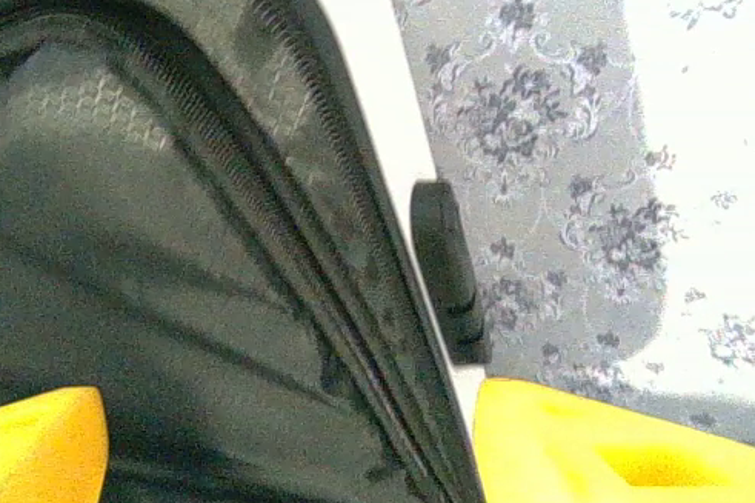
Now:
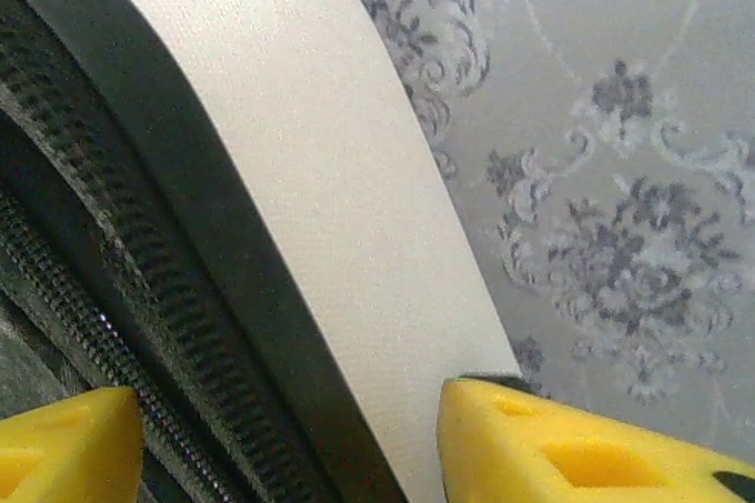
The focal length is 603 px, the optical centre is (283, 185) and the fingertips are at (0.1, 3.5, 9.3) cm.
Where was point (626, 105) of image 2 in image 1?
[518, 21]
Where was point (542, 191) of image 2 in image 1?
[460, 70]
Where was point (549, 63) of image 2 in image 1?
out of view
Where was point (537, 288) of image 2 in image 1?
[447, 133]
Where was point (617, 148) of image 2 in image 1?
[509, 47]
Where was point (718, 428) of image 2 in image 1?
[540, 219]
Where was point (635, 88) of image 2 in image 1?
[525, 11]
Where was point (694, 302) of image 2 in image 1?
[538, 142]
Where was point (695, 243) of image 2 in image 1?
[544, 106]
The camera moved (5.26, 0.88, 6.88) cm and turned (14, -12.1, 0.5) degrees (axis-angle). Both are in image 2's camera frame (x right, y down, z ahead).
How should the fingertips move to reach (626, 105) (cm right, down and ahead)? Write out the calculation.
Same point in image 1: (518, 21)
Lens distortion: small
Without the rotation = (518, 21) rotated by (-14, 12.1, -0.5) degrees = (667, 160)
Disparity in y = 160 - 105 = 55 px
Pixels from centre = 160 - 185 = -25 px
Depth = (focal length * move down - pixels from centre * move ahead) / disparity = (603 * 0.88 - (-25) * 6.88) / 55 = (530.64 - (-172)) / 55 = 702.64 / 55 = 12.8 cm
Right of the camera = (x - centre x) * depth / focal length = (626 - 283) * 12.8 / 603 = 7.3 cm
Down from the camera = (y - centre y) * depth / focal length = (105 - 185) * 12.8 / 603 = -1.7 cm
From the fingertips = (right, down, depth) - fingertips = (7.3, -1.7, 12.8) - (0.1, 3.5, 9.3) = (7.2, -5.2, 3.5) cm
Would the fingertips close on that exact spot? no
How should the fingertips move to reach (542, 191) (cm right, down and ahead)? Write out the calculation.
Same point in image 1: (460, 70)
Lens distortion: small
Without the rotation = (460, 70) rotated by (-14, 12.1, -0.5) degrees = (605, 213)
Disparity in x = 605 - 542 = 63 px
Pixels from centre = 605 - 283 = 322 px
Depth = (focal length * move right - pixels from centre * move ahead) / disparity = (603 * 5.26 - 322 * 6.88) / 63 = (3171.78 - 2215.36) / 63 = 956.42 / 63 = 15.2 cm
Right of the camera = (x - centre x) * depth / focal length = (542 - 283) * 15.2 / 603 = 6.5 cm
Down from the camera = (y - centre y) * depth / focal length = (191 - 185) * 15.2 / 603 = 0.2 cm
From the fingertips = (right, down, depth) - fingertips = (6.5, 0.2, 15.2) - (0.1, 3.5, 9.3) = (6.4, -3.3, 5.9) cm
Would the fingertips close on that exact spot? no
